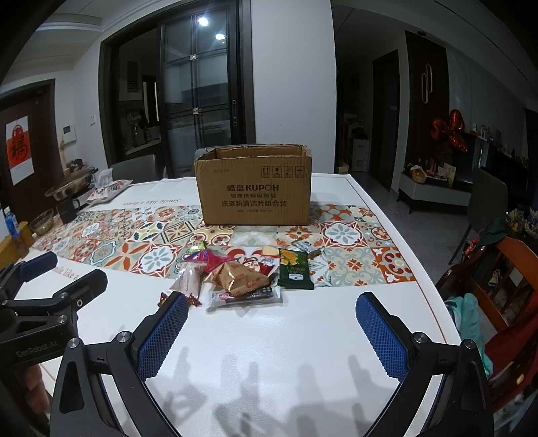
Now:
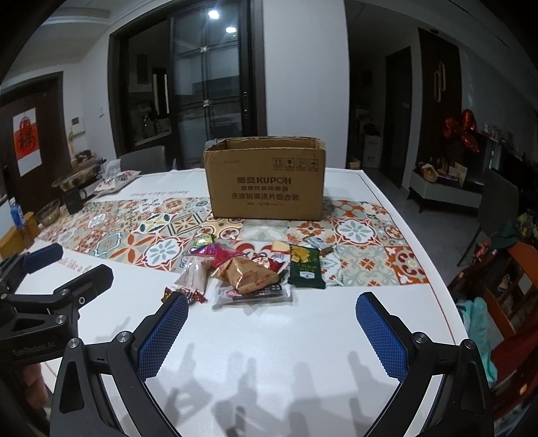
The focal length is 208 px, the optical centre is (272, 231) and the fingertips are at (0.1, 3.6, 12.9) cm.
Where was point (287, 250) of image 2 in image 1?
[277, 254]
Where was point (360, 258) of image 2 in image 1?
[347, 260]
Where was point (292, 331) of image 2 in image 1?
[285, 332]
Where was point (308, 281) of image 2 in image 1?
[297, 283]
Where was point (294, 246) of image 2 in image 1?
[283, 250]
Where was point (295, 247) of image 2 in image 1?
[284, 251]
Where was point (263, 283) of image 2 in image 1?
[254, 286]
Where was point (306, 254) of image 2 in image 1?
[295, 258]
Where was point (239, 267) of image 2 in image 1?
[231, 271]
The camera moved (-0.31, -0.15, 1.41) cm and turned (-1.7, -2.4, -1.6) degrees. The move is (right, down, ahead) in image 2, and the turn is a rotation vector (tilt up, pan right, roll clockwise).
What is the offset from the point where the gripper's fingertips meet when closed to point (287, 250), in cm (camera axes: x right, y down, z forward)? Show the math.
Same point in image 1: (277, 254)
Lens distortion: small
Corrected for the turn = (277, 254) rotated by (1.7, 2.4, 1.6) degrees = (285, 248)
Parallax in x = 285 - 287 = -2 px, too small to triangulate
Estimated depth ~ 33.8 cm
Right of the camera ~ 2.6 cm
Down from the camera ~ 3.1 cm
Offset = (right, down, depth) - fingertips = (2.6, 3.1, 33.8) - (0.1, 3.6, 12.9) = (2.5, -0.5, 20.9) cm
Between the fingers? no
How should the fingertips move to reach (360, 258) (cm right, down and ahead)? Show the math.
Same point in image 1: (347, 260)
Lens distortion: small
Corrected for the turn = (347, 260) rotated by (1.7, 2.4, 1.6) degrees = (356, 256)
Parallax in x = 356 - 360 = -4 px, too small to triangulate
Estimated depth ~ 32.5 cm
Right of the camera ~ 14.8 cm
Down from the camera ~ 4.6 cm
Offset = (right, down, depth) - fingertips = (14.8, 4.6, 32.5) - (0.1, 3.6, 12.9) = (14.7, 1.0, 19.6) cm
Between the fingers? no
